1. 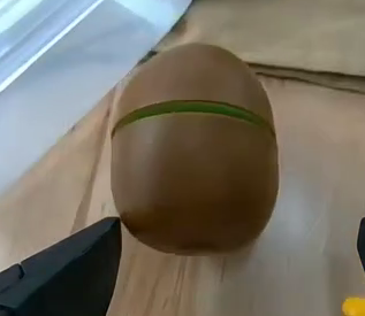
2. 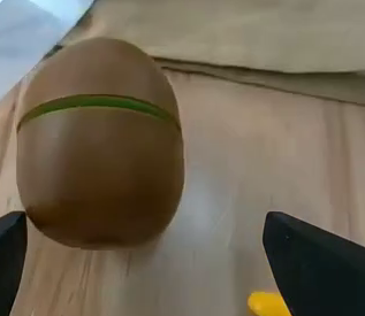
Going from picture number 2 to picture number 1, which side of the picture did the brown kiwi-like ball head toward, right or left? Right.
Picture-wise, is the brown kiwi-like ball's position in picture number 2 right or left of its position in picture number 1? Left.
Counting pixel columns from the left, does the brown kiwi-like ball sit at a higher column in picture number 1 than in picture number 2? Yes.
